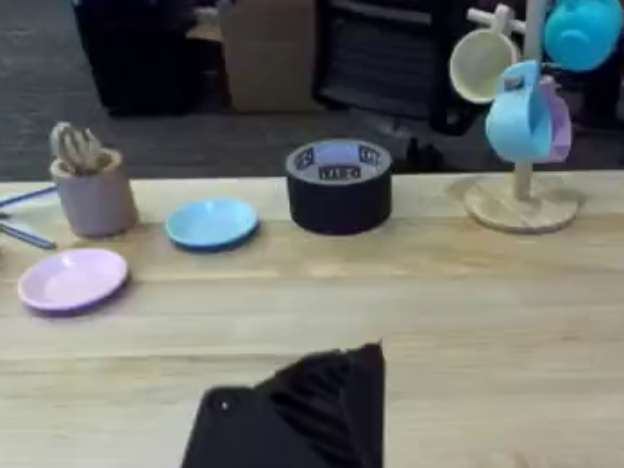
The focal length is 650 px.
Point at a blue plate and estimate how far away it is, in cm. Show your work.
Pixel: (213, 224)
Edges: (165, 225), (258, 225)
Size in pixels = 258 - 165 = 93 px
Actual size: about 8.1 cm
Depth = focal length * actual size / size in pixels = 650 * 8.1 / 93 = 56.6 cm
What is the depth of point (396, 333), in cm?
46.0
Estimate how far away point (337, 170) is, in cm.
59.1
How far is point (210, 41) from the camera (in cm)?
316.1
